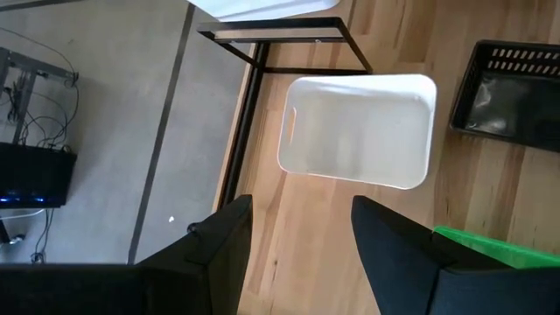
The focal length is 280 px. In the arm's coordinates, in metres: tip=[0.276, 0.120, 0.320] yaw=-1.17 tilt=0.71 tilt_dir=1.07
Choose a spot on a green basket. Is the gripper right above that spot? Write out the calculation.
Green basket: at (520, 257)
Where the gripper would land: (403, 211)
Gap right in the picture ≈ 0.120 m
Gap up in the picture ≈ -0.051 m
Picture right, in the arm's axes = (cos(yaw), sin(yaw)) = (cos(-1.17), sin(-1.17)) = (0.390, -0.921)
Picture up, in the arm's axes = (-sin(yaw), cos(yaw)) = (0.921, 0.390)
Move = gap right × picture right + gap up × picture up = 0.120 × (0.390, -0.921) + (-0.051) × (0.921, 0.390) = (0.000, -0.130) m
New position = tip + move = (0.276, 0.120) + (0.000, -0.130) = (0.276, -0.010) m
Distance to move = √(0.000² + (-0.130)²) = 0.130 m
Lined up (within 0.02 m)? 0.130 ≥ 0.02, so no
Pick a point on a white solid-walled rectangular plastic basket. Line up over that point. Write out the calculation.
White solid-walled rectangular plastic basket: at (359, 121)
Where the gripper would land: (403, 211)
Gap right in the picture ≈ -0.053 m
Gap up in the picture ≈ 0.141 m
Picture right, in the arm's axes = (cos(yaw), sin(yaw)) = (cos(-1.17), sin(-1.17)) = (0.390, -0.921)
Picture up, in the arm's axes = (-sin(yaw), cos(yaw)) = (0.921, 0.390)
Move = gap right × picture right + gap up × picture up = -0.053 × (0.390, -0.921) + 0.141 × (0.921, 0.390) = (0.109, 0.104) m
New position = tip + move = (0.276, 0.120) + (0.109, 0.104) = (0.385, 0.224) m
Distance to move = √(0.109² + 0.104²) = 0.151 m
Lined up already (within 0.02 m)? 0.151 ≥ 0.02, so no
